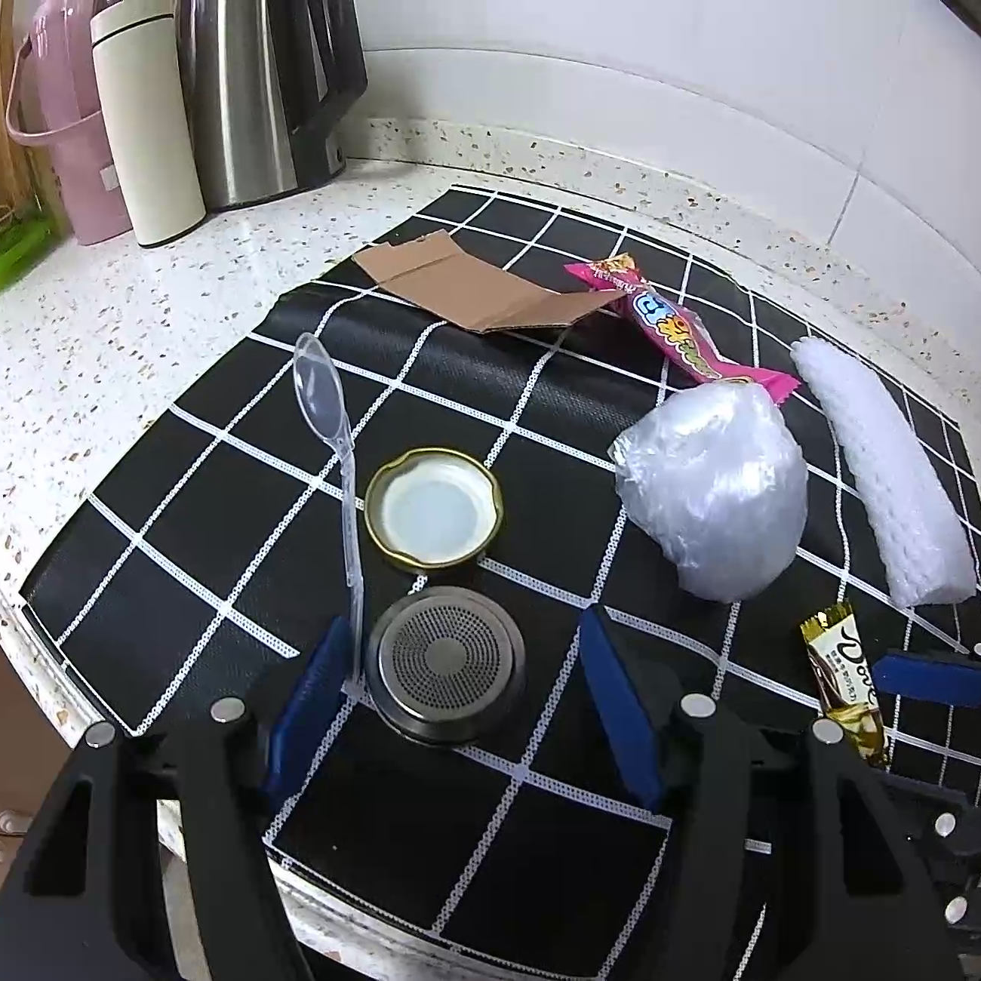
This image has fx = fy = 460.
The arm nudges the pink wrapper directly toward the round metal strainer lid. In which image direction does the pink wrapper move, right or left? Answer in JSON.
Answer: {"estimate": "left"}
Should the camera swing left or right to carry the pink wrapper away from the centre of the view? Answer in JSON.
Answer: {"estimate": "left"}
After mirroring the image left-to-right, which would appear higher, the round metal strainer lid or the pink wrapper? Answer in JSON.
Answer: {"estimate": "the pink wrapper"}
